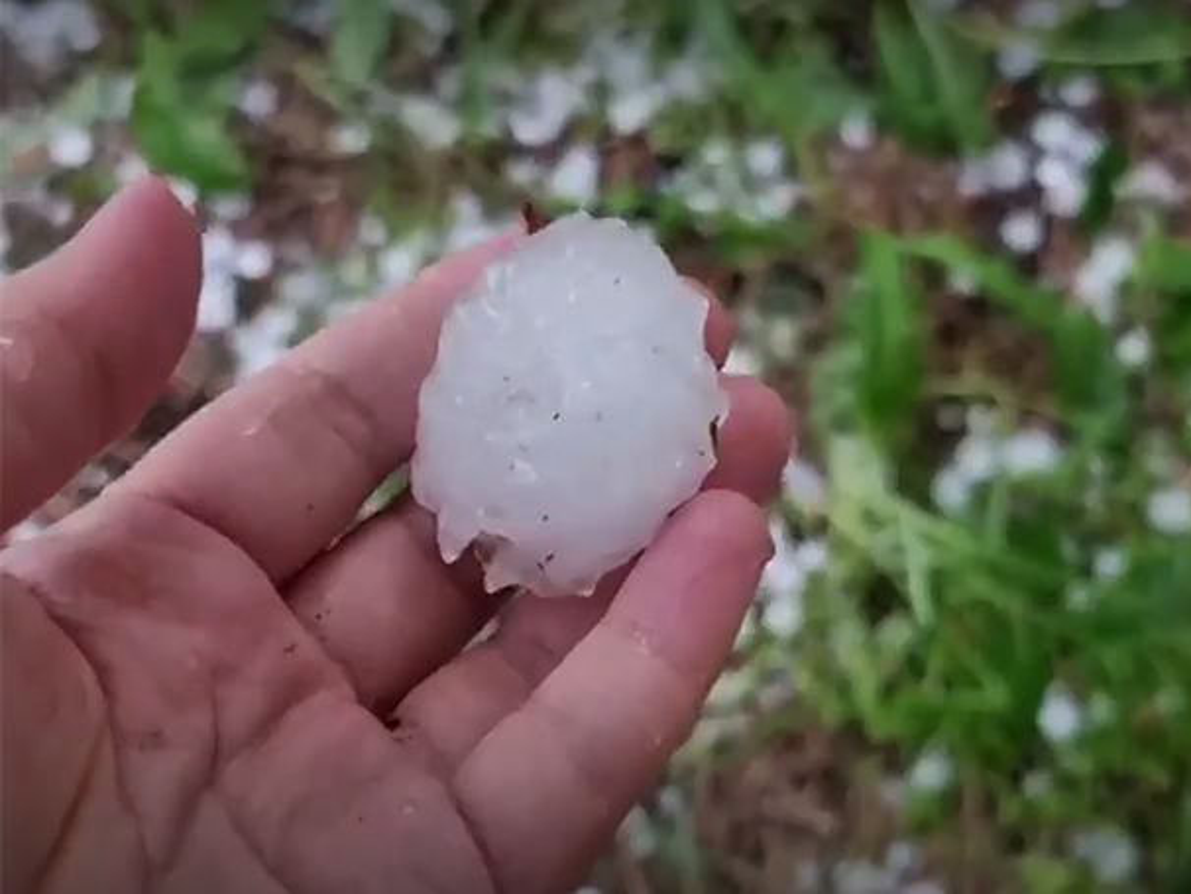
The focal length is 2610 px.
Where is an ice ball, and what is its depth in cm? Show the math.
Pixel: (568, 409)
Opposite edges: (506, 586), (627, 228)
Apparent span = sqrt((627 - 506)**2 + (586 - 228)**2) = 378 px
Physical span ~ 4.7 cm
Depth = focal length * physical span / apparent span = 2610 * 4.7 / 378 = 32.5 cm
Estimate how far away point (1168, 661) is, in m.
0.387
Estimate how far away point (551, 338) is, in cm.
32.5
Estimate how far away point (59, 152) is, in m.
0.448
